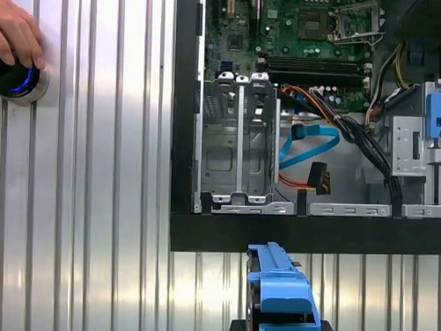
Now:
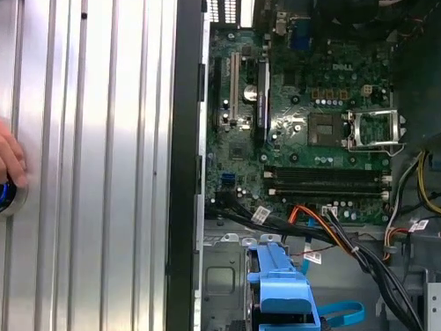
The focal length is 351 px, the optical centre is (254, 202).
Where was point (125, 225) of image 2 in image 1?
[135, 111]
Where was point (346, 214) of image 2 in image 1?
[331, 98]
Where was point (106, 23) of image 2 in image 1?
out of view
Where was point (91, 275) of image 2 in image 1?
[106, 154]
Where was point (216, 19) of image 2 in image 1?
out of view
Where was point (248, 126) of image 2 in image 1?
[244, 21]
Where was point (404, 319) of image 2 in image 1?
[378, 165]
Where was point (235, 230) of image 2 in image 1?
[232, 112]
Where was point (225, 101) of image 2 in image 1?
out of view
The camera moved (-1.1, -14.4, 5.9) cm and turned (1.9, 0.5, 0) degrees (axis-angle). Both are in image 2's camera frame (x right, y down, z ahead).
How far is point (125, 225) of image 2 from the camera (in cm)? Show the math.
In image 1: (135, 111)
Lens distortion: small
Corrected for the turn = (135, 111) rotated by (-1.9, -0.5, 0) degrees = (133, 123)
Disparity in y = 123 − 225 = -102 px
Pixels from centre = 123 − 202 = -79 px
Depth = (focal length × move down − pixels from centre × move ahead) ÷ disparity = (351 × (-14.4) − (-79) × 5.9) ÷ (-102) = (-5054.4 − (-466.1)) ÷ (-102) = -4588.3 ÷ (-102) = 45.0 cm
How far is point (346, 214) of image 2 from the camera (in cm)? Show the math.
In image 1: (331, 98)
Lens distortion: small
Corrected for the turn = (331, 98) rotated by (-1.9, -0.5, 0) degrees = (327, 111)
Disparity in y = 111 − 214 = -103 px
Pixels from centre = 111 − 202 = -91 px
Depth = (focal length × move down − pixels from centre × move ahead) ÷ disparity = (351 × (-14.4) − (-91) × 5.9) ÷ (-103) = (-5054.4 − (-536.9)) ÷ (-103) = -4517.5 ÷ (-103) = 43.9 cm
